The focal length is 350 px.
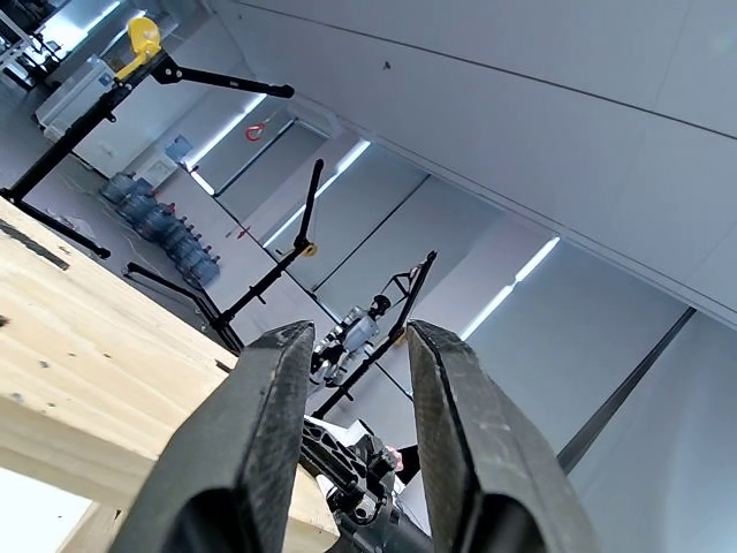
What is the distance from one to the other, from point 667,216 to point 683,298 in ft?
1.909

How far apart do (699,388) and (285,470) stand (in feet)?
8.360

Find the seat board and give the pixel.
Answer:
(81, 335)

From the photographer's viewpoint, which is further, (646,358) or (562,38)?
(646,358)

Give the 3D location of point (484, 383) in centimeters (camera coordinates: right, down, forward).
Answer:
(2.2, 1.6, 6.7)

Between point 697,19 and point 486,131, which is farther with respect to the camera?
point 486,131

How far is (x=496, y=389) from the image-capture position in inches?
2.62

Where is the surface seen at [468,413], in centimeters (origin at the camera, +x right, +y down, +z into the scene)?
(1.7, 2.0, 6.1)

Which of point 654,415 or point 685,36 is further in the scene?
point 654,415

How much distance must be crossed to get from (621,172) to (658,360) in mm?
1071

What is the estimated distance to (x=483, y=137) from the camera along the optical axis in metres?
2.210

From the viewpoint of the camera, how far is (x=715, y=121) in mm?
1260

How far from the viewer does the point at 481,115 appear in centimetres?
208.1

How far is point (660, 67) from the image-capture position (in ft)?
4.174

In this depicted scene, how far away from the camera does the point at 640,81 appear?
1355 mm

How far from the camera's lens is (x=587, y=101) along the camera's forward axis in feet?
5.150

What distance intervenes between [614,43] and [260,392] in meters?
1.879

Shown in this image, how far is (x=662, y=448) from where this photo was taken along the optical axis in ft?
5.910
